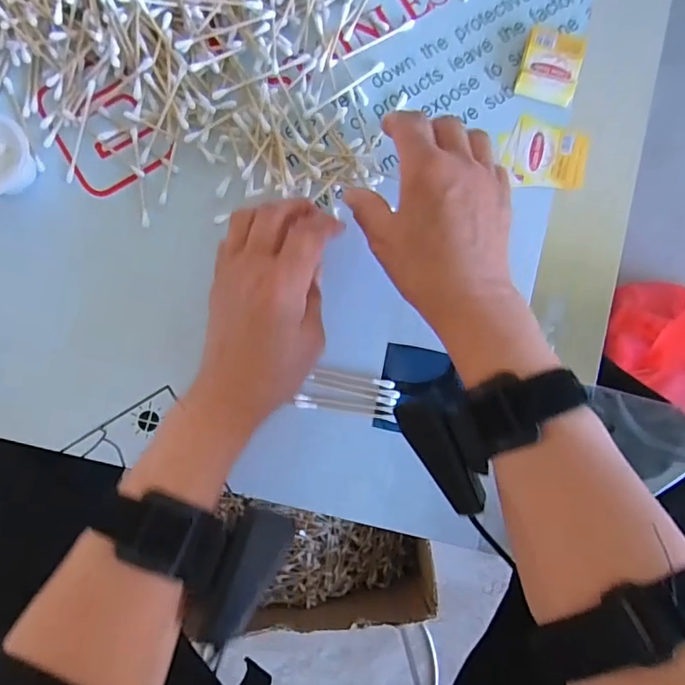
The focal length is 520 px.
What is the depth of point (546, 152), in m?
0.376
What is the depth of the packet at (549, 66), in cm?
37.4
